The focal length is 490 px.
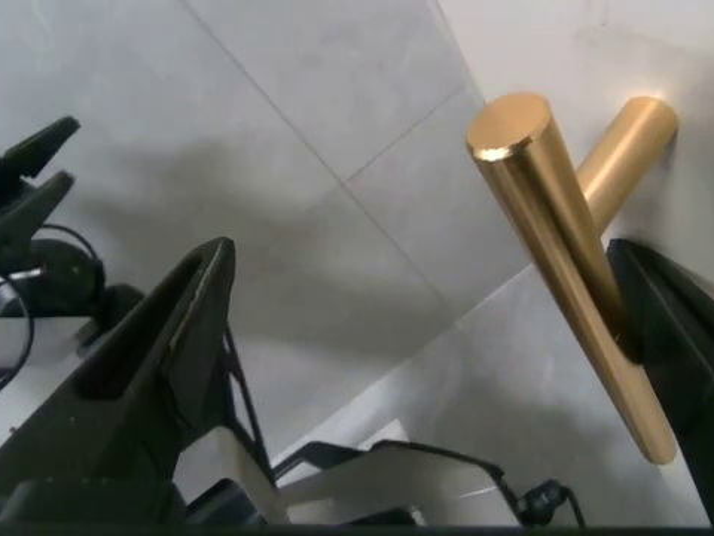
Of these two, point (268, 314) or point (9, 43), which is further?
point (268, 314)

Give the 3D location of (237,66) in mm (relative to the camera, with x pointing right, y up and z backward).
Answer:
(-140, 237, -577)

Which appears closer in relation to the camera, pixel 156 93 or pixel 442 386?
pixel 156 93

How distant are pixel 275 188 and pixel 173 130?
0.145 m

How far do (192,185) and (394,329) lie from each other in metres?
0.428

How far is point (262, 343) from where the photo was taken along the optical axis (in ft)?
2.712

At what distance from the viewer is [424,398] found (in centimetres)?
87.0

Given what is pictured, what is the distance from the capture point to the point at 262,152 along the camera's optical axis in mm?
644

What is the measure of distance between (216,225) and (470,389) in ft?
1.588

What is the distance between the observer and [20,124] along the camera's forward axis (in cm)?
57.8

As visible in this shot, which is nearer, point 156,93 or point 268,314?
point 156,93

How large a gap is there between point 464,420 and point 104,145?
651 mm

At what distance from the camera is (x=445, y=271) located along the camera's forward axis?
822 millimetres

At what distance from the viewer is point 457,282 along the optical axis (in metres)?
0.842

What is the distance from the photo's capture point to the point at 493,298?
859 millimetres

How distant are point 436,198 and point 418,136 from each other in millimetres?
109

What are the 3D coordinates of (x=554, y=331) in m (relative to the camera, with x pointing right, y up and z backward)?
(0.315, -0.101, -0.756)

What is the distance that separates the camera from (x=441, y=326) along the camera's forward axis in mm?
904

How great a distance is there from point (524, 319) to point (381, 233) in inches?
11.07

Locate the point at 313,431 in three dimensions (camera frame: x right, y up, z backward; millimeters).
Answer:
(-90, -338, -1012)

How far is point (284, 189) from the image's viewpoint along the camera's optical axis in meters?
0.680
